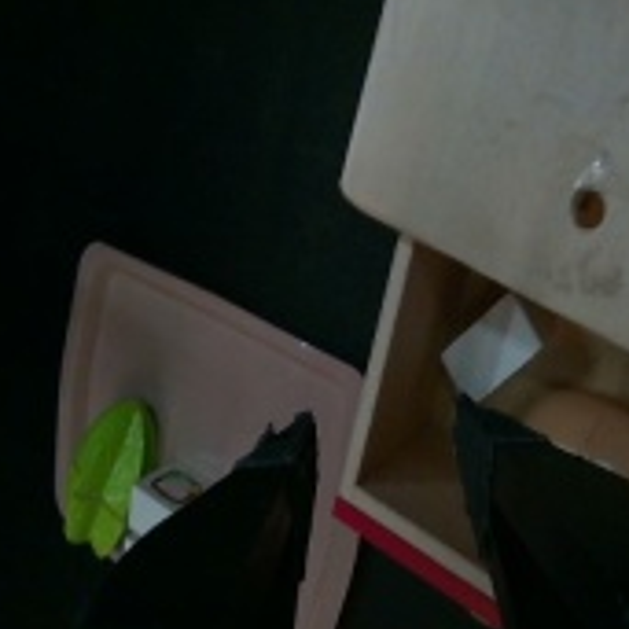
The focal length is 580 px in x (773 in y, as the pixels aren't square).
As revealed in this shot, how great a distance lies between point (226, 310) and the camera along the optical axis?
341mm

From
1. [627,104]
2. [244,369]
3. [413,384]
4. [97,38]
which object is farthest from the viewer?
[97,38]

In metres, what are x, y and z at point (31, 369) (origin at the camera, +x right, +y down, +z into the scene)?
(-0.211, 0.031, 0.443)

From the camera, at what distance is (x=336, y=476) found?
1.013 ft

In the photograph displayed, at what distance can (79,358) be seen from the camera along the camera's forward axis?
0.407 meters

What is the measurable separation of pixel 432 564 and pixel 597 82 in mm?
124

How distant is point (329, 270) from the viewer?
313 mm

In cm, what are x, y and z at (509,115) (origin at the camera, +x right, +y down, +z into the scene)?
(5.2, -4.0, 15.3)

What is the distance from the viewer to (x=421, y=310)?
215mm

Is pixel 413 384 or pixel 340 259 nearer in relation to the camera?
pixel 413 384

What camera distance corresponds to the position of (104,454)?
1.207ft

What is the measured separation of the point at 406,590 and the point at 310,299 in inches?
4.97

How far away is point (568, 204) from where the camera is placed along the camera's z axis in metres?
0.146

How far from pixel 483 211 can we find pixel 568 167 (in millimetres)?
23

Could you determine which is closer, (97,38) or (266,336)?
(266,336)

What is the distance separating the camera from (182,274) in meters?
0.366

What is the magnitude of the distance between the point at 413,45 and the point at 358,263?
0.142 m

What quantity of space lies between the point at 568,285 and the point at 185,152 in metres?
0.269

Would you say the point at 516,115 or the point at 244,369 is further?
the point at 244,369

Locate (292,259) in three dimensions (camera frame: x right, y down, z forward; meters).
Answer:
(-0.012, -0.023, 0.325)

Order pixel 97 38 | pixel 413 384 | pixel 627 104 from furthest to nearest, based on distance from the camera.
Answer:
1. pixel 97 38
2. pixel 413 384
3. pixel 627 104

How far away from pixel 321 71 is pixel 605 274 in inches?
8.09

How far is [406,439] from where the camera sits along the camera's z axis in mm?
246
